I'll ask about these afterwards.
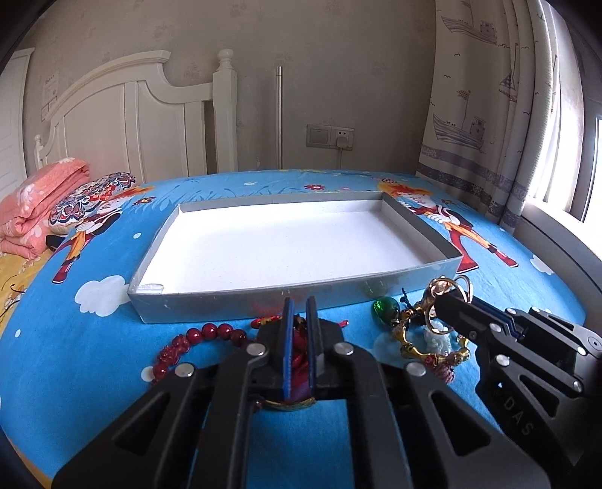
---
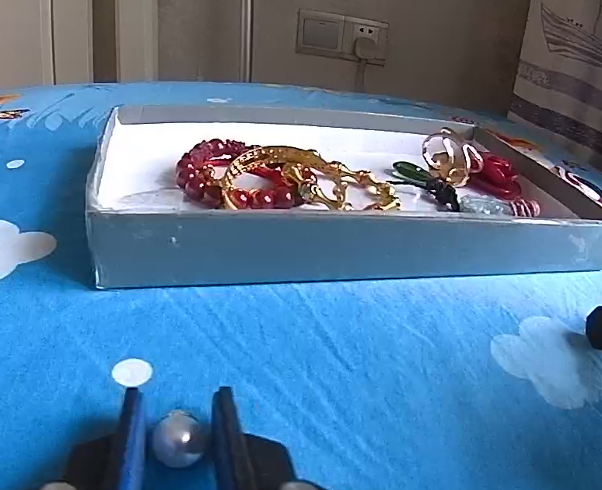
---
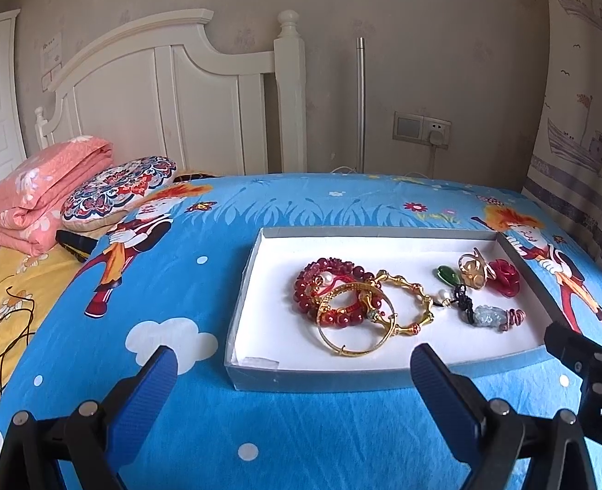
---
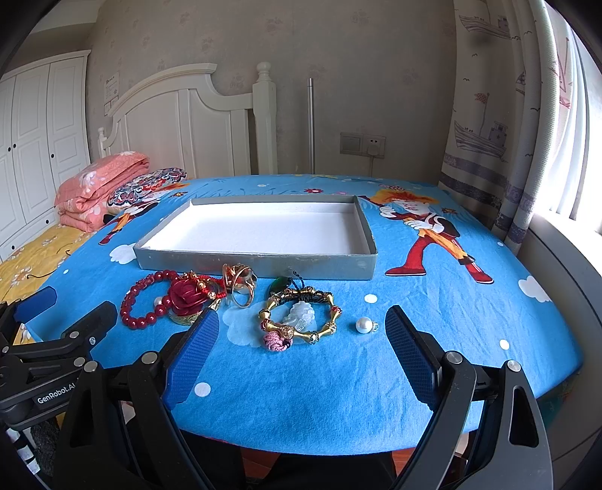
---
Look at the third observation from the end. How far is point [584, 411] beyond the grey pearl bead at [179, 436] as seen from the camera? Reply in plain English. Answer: The camera's distance to point [584, 411] is greater than its distance to the grey pearl bead at [179, 436] by 0.044 m.
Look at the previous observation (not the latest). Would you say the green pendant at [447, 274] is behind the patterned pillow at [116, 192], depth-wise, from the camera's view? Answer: No
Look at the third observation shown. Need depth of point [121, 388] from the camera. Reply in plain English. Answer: The depth at point [121, 388] is 0.069 m.
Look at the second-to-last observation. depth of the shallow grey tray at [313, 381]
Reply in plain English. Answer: The range from the camera to the shallow grey tray at [313, 381] is 0.161 m.
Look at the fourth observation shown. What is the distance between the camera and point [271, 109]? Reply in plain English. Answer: The camera sees point [271, 109] at a depth of 0.796 m.
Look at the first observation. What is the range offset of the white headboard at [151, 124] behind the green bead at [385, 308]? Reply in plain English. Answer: Compared with the green bead at [385, 308], the white headboard at [151, 124] is farther from the lens by 0.525 m.
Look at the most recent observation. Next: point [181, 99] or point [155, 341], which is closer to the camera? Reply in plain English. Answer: Between point [181, 99] and point [155, 341], the one closer to the camera is point [155, 341].
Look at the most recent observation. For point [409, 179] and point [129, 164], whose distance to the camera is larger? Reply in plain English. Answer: Between point [409, 179] and point [129, 164], the object deeper in the scene is point [129, 164].
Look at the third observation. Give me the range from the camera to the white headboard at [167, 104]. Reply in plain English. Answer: The camera is separated from the white headboard at [167, 104] by 0.831 m.
